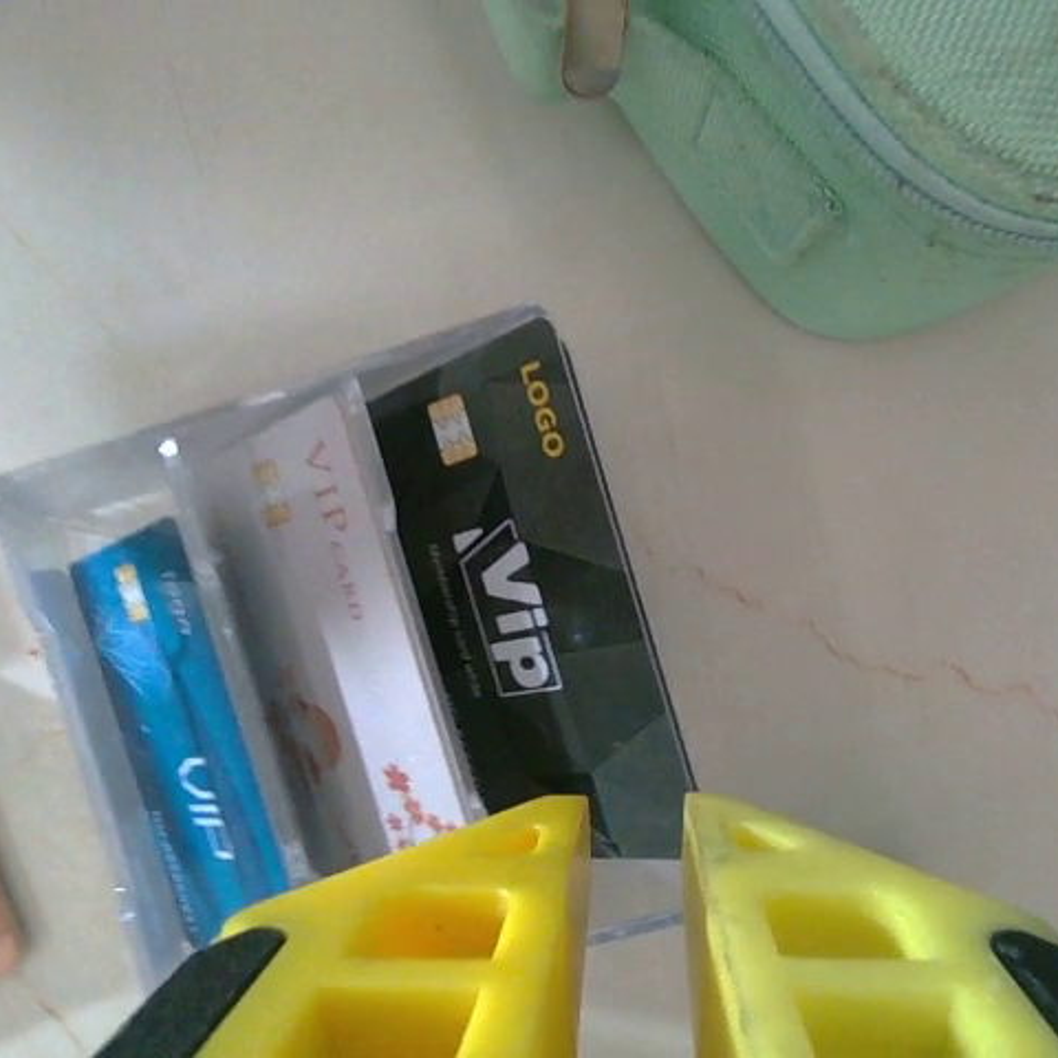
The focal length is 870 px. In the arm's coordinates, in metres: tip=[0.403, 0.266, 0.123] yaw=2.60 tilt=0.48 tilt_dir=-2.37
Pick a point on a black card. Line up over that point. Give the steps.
Black card: pixel (532, 640)
Where the gripper would land: (601, 738)
Offset right in the image ≈ -0.011 m
Offset up in the image ≈ 0.014 m
Image right, in the arm's axes = (cos(yaw), sin(yaw)) = (cos(2.60), sin(2.60)) = (-0.857, 0.516)
Image up, in the arm's axes = (-sin(yaw), cos(yaw)) = (-0.516, -0.857)
Move = offset right * image right + offset up * image up = -0.011 * (-0.857, 0.516) + 0.014 * (-0.516, -0.857) = (0.002, -0.018) m
Goal = tip + move = (0.403, 0.266) + (0.002, -0.018) = (0.405, 0.248) m
Length of the move = sqrt(0.002^2 + (-0.018)^2) = 0.018 m
Lined up to begin with (within 0.02 m)? 0.018 < 0.02, so yes
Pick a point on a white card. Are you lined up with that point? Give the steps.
White card: pixel (355, 662)
Where the gripper would land: (601, 738)
Offset right in the image ≈ -0.041 m
Offset up in the image ≈ 0.009 m
Image right, in the arm's axes = (cos(yaw), sin(yaw)) = (cos(2.60), sin(2.60)) = (-0.857, 0.516)
Image up, in the arm's axes = (-sin(yaw), cos(yaw)) = (-0.516, -0.857)
Move = offset right * image right + offset up * image up = -0.041 * (-0.857, 0.516) + 0.009 * (-0.516, -0.857) = (0.030, -0.029) m
Goal = tip + move = (0.403, 0.266) + (0.030, -0.029) = (0.433, 0.237) m
Length of the move = sqrt(0.030^2 + (-0.029)^2) = 0.042 m
Lined up (within 0.02 m)? 0.042 >= 0.02, so no
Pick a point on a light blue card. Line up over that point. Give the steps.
Light blue card: pixel (168, 728)
Where the gripper would land: (601, 738)
Offset right in the image ≈ -0.080 m
Offset up in the image ≈ -0.006 m
Image right, in the arm's axes = (cos(yaw), sin(yaw)) = (cos(2.60), sin(2.60)) = (-0.857, 0.516)
Image up, in the arm's axes = (-sin(yaw), cos(yaw)) = (-0.516, -0.857)
Move = offset right * image right + offset up * image up = -0.080 * (-0.857, 0.516) + (-0.006) * (-0.516, -0.857) = (0.072, -0.036) m
Goal = tip + move = (0.403, 0.266) + (0.072, -0.036) = (0.475, 0.230) m
Length of the move = sqrt(0.072^2 + (-0.036)^2) = 0.080 m
Lined up to begin with (within 0.02 m)? 0.080 >= 0.02, so no
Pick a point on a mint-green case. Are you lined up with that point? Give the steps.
Mint-green case: pixel (1028, 133)
Where the gripper would land: (601, 738)
Offset right in the image ≈ 0.054 m
Offset up in the image ≈ 0.085 m
Image right, in the arm's axes = (cos(yaw), sin(yaw)) = (cos(2.60), sin(2.60)) = (-0.857, 0.516)
Image up, in the arm's axes = (-sin(yaw), cos(yaw)) = (-0.516, -0.857)
Move = offset right * image right + offset up * image up = 0.054 * (-0.857, 0.516) + 0.085 * (-0.516, -0.857) = (-0.090, -0.045) m
Goal = tip + move = (0.403, 0.266) + (-0.090, -0.045) = (0.313, 0.221) m
Length of the move = sqrt((-0.090)^2 + (-0.045)^2) = 0.101 m
Lined up (within 0.02 m)? 0.101 >= 0.02, so no
